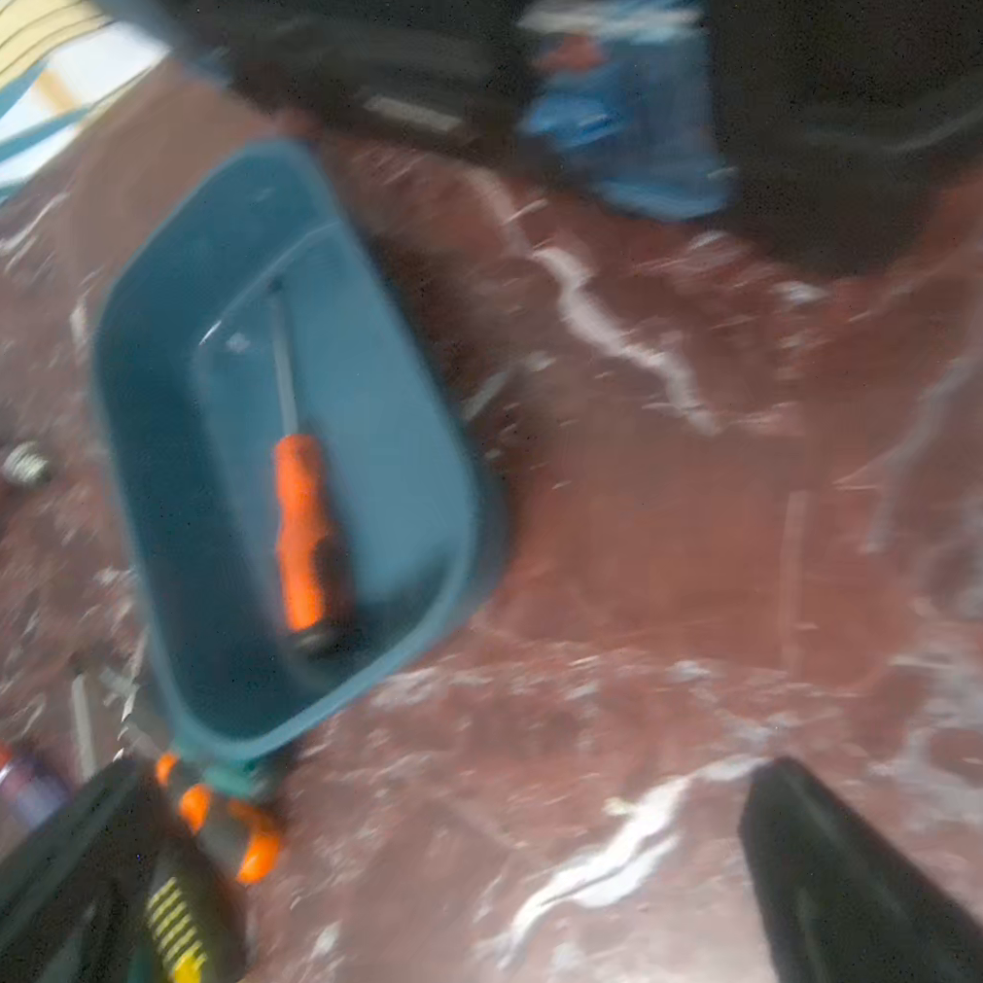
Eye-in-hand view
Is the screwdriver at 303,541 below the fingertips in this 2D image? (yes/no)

No.

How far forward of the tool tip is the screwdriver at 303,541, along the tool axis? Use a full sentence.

The fingertips would come level with the screwdriver at 303,541 after a forward move of 19.6 cm.

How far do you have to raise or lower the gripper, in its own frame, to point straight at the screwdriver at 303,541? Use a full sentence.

The TCP, moving up or down in gripper coordinates to center on the screwdriver at 303,541, needs to go 10.3 cm down.

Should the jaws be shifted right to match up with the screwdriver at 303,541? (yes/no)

No.

